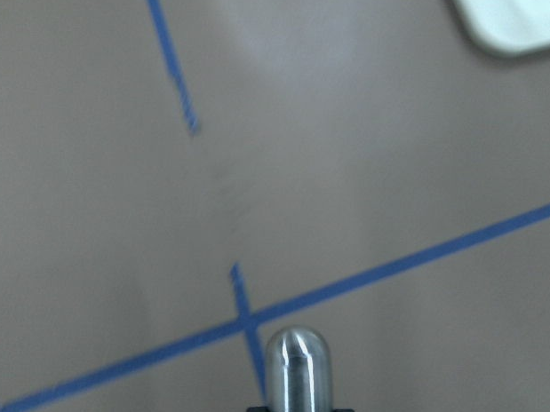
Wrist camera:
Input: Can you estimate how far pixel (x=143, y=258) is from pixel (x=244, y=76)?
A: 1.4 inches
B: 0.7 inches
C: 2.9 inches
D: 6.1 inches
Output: D
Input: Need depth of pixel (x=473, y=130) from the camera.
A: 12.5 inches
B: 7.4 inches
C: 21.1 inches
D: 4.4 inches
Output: A
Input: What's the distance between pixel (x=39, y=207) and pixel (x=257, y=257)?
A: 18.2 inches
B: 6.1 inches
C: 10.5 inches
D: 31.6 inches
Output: B
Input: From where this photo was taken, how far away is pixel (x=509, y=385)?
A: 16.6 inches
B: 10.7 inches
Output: B
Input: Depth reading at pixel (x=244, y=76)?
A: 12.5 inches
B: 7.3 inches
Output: A
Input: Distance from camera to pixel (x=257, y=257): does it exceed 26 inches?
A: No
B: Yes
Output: A
